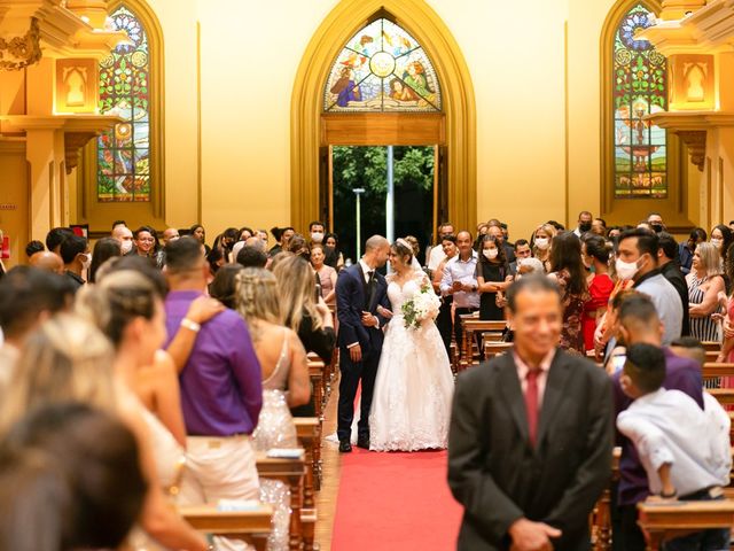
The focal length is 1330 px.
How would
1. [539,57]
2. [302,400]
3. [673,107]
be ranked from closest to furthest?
1. [302,400]
2. [673,107]
3. [539,57]

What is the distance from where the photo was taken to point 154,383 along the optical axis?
191 inches

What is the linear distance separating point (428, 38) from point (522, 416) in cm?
1854

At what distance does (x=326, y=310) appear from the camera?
892cm

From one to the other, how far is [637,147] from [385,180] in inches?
205

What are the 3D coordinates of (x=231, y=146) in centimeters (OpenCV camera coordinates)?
(-233, -221, 2273)

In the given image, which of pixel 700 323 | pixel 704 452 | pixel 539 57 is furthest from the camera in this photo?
pixel 539 57

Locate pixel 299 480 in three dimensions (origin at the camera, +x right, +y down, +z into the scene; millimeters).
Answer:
(-335, 1023, 6629)

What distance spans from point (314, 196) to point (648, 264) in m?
14.8

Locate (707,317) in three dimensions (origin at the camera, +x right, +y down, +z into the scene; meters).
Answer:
(2.99, 0.37, 11.65)

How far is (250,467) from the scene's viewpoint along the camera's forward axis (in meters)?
6.00

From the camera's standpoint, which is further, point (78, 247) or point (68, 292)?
point (78, 247)

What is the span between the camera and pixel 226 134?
22.7 meters

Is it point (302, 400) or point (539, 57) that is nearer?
point (302, 400)

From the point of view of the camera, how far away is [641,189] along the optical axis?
23.1 metres

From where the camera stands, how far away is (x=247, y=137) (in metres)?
22.8

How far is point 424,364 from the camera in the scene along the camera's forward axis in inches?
479

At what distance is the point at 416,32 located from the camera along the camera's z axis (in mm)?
22750

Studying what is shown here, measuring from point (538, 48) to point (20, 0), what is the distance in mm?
11762

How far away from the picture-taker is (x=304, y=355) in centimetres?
711

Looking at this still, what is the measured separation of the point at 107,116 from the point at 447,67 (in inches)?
292

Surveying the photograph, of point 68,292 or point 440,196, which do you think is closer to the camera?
point 68,292

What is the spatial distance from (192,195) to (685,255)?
9.29 m
